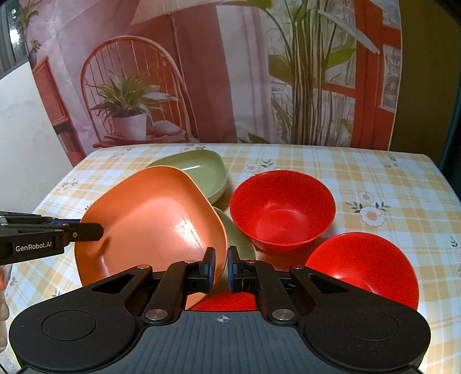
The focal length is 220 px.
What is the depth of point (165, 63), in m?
0.447
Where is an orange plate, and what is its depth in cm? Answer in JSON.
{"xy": [157, 220], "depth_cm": 20.2}
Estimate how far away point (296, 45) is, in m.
0.334
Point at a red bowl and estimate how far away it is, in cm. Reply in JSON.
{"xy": [282, 209], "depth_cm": 28.0}
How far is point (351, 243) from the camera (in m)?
0.183
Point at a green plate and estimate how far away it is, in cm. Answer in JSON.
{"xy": [204, 165], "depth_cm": 38.7}
